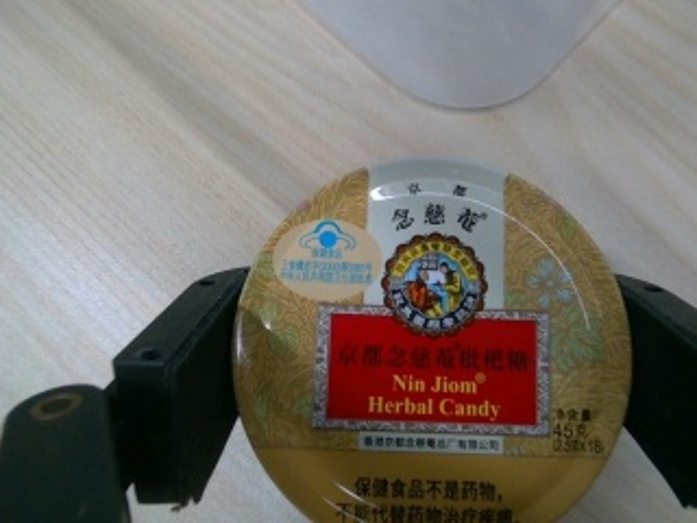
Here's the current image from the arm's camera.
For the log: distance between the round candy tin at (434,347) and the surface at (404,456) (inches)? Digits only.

0.6

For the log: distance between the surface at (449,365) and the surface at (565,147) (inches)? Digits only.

3.2

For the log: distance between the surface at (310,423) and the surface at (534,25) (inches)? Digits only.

4.8

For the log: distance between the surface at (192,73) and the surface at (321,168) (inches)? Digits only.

1.8

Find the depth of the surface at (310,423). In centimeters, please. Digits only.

7.0

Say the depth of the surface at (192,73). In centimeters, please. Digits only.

13.1

